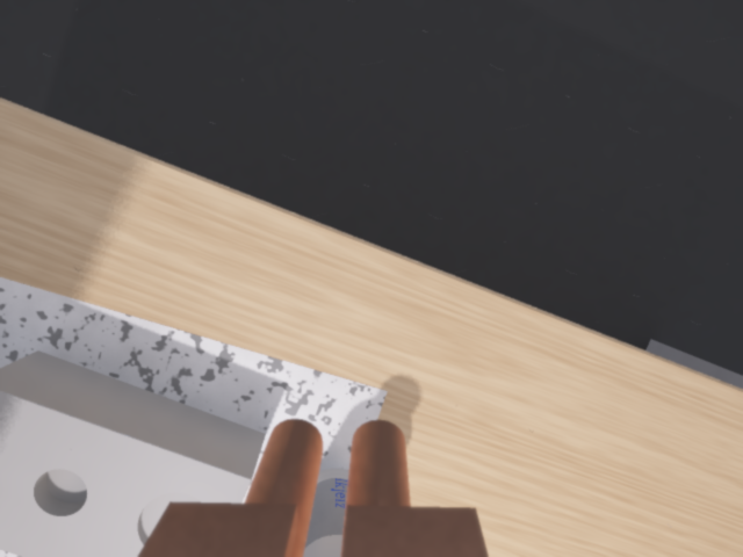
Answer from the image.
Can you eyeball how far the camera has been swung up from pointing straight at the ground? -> 9°.
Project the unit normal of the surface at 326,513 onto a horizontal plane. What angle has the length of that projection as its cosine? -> 0°.
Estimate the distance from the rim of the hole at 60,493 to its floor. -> 0.5 inches.
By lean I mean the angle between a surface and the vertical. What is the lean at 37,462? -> 90°.
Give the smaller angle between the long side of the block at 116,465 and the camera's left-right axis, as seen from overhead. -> 24°.
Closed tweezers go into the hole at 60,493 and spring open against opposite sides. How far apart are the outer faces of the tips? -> 1.3 inches.
